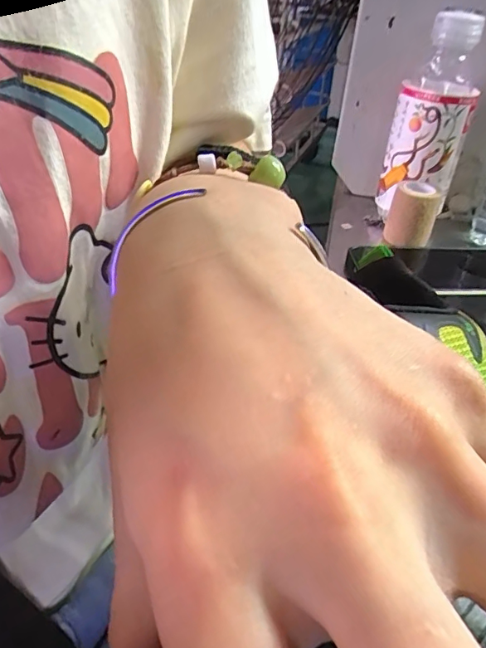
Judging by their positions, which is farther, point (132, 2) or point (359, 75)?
point (359, 75)

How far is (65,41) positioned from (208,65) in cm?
6.7

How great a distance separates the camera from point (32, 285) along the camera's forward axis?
0.15 m

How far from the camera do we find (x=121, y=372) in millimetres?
110

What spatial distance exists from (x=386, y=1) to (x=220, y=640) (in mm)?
540

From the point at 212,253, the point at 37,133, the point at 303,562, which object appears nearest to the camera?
the point at 303,562

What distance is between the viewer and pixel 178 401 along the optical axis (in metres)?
0.09

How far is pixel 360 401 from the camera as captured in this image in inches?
3.35

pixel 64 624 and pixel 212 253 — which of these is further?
pixel 64 624

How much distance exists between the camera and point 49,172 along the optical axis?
14.6 centimetres

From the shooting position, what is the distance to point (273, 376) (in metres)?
0.09

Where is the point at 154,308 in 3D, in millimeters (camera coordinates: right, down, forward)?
(-20, -3, 107)

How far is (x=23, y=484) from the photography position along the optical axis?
0.583 ft

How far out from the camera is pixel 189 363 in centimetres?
9.4

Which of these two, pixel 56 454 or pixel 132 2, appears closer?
pixel 132 2

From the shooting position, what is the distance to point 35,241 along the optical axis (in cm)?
15.0

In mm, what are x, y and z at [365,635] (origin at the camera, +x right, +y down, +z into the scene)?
(16, 41, 62)

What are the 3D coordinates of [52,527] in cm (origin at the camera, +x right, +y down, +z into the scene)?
(-9.7, 10.4, 24.4)

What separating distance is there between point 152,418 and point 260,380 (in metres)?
0.02

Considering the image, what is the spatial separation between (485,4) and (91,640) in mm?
543

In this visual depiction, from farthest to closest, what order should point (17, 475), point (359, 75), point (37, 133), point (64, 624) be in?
point (359, 75) → point (64, 624) → point (17, 475) → point (37, 133)

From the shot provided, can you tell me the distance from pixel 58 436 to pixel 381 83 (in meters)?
0.44

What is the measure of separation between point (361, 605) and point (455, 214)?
51.0cm
